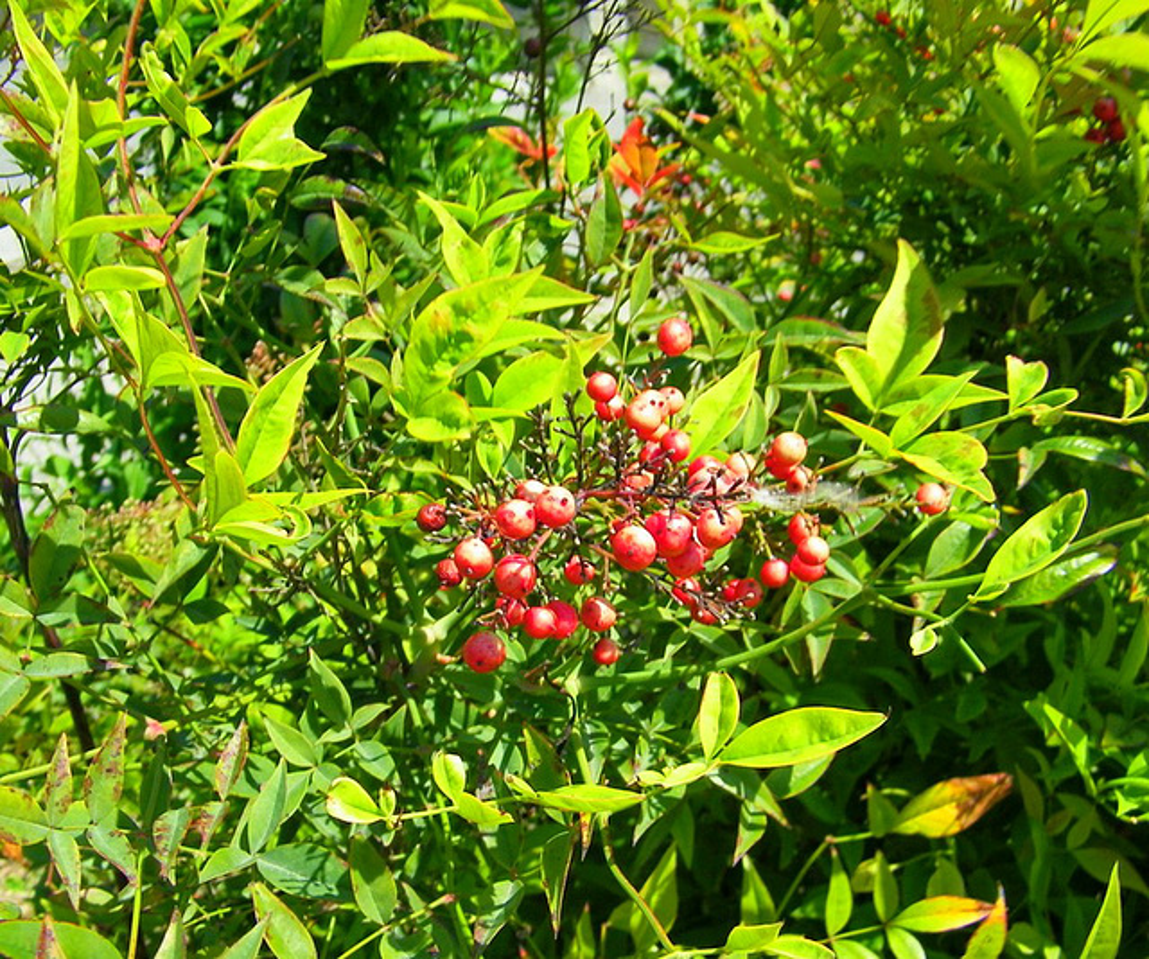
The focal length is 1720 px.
- the spot at (674, 492) depth from viewpoint (cm): 38.0
- real distance the pointed leaflet @ (799, 737) to the cluster of red berries @ (625, 523) (cm): 6.3
- the cluster of red berries @ (625, 523) distance from lens (cm): 38.7
- the pointed leaflet @ (799, 737) z-depth (cm): 36.0
- the spot at (254, 516) depth (from camera) (cm): 34.2
- depth reading for the spot at (715, 721) (cm): 37.4
